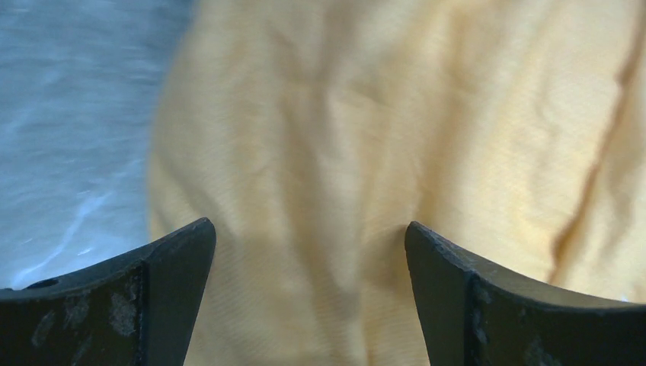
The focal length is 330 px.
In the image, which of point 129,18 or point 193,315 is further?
point 129,18

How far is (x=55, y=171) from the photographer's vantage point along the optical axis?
229mm

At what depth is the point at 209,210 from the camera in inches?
6.01

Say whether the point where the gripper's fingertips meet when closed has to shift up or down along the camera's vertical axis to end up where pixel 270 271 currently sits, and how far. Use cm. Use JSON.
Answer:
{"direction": "down", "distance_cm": 2.2}

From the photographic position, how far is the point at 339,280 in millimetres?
150

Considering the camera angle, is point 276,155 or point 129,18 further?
point 129,18

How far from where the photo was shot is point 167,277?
0.337 ft

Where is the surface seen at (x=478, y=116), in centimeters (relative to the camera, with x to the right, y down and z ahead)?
(7.8, -3.4, 16.3)

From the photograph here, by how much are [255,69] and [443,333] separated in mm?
136

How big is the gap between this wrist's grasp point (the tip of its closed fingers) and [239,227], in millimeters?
32

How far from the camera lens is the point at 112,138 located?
24.0cm

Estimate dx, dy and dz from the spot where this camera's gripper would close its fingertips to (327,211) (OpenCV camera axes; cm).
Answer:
(0.8, -0.5, 0.1)

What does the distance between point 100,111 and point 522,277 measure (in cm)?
27.1

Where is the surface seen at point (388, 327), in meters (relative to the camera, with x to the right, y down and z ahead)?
(0.031, 0.067, 0.155)

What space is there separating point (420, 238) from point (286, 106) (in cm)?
8.4

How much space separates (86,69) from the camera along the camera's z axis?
0.23 m

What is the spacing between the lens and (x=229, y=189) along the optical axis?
152 mm

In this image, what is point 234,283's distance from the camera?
15.0cm

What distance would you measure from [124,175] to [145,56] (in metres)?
0.09

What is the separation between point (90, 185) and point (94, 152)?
0.082 ft

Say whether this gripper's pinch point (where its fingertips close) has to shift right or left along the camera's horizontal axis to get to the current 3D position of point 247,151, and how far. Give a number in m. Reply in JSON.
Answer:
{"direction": "left", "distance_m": 0.029}

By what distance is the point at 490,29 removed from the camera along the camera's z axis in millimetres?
165

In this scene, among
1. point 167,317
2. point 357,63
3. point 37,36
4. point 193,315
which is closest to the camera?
point 167,317

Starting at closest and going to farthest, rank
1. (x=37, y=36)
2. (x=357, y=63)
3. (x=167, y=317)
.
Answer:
(x=167, y=317) < (x=357, y=63) < (x=37, y=36)

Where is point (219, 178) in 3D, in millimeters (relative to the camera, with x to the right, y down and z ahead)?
(-48, -3, 153)

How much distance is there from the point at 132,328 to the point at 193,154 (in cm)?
8.8

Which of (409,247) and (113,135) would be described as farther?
(113,135)
